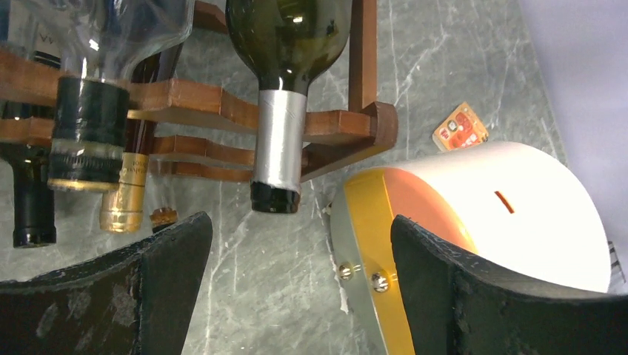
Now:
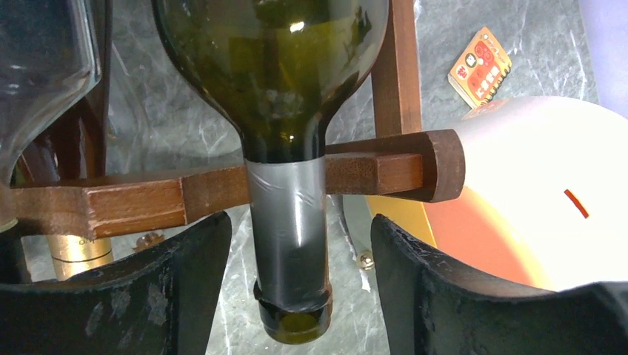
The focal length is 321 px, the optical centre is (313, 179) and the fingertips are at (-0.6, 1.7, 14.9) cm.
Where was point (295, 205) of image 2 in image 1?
[283, 115]
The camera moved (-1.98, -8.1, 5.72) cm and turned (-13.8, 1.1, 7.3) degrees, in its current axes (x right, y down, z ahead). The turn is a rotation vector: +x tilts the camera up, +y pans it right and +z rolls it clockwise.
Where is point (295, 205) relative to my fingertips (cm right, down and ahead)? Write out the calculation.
Match in image 1: (283, 115)
Lens distortion: small
With the camera's turn undone = (283, 115) rotated by (13.8, -1.1, -7.3) degrees = (260, 34)
Disparity in y = 34 - 205 = -171 px
Pixels from centre = 34 - 179 = -145 px
Depth = (focal length × move down - pixels from centre × move ahead) / disparity = (321 × (-8.1) - (-145) × 5.72) / (-171) = (-2600.1 - (-829.4)) / (-171) = -1770.7 / (-171) = 10.4 cm
Right of the camera = (x - centre x) × depth / focal length = (295 - 313) × 10.4 / 321 = -0.6 cm
Down from the camera = (y - centre y) × depth / focal length = (205 - 179) × 10.4 / 321 = 0.8 cm
From the fingertips = (right, down, depth) - fingertips = (-0.6, 0.8, 10.4) - (-0.6, 1.7, 14.9) = (0.0, -0.9, -4.5) cm
If I closed now, would that point be between the fingertips? no
